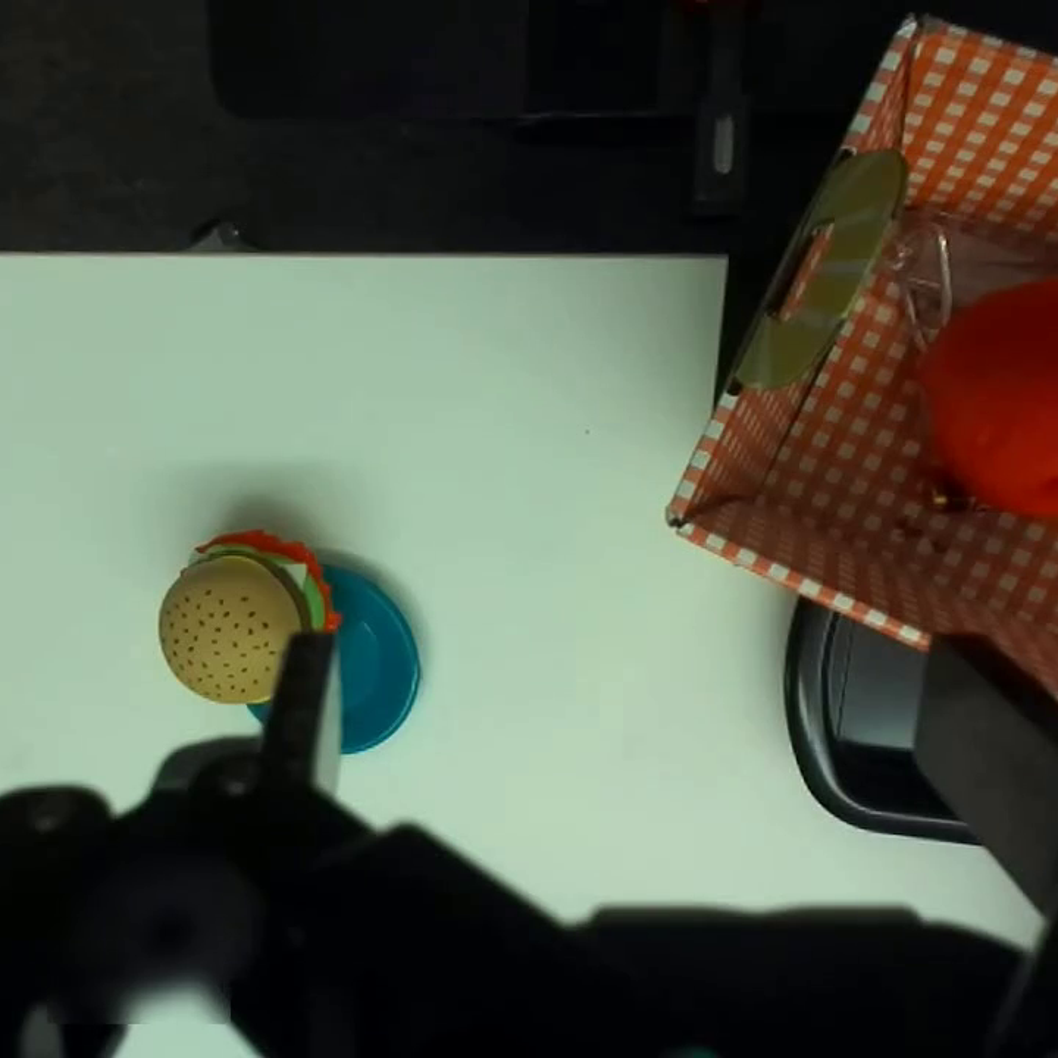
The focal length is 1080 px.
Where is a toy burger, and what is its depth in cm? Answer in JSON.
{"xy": [228, 628], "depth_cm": 47.2}
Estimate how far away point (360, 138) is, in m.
1.300
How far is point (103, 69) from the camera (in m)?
1.355
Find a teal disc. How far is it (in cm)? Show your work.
Position in the image: (379, 670)
Edges: (368, 574), (384, 740)
Span in the image = √((384 − 368)² + (740 − 574)²) = 167 px
True span ≈ 8.5 cm
Distance = focal length × true span / span in the image = 1080 × 8.5 / 167 = 55.0 cm
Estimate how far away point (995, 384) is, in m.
0.347
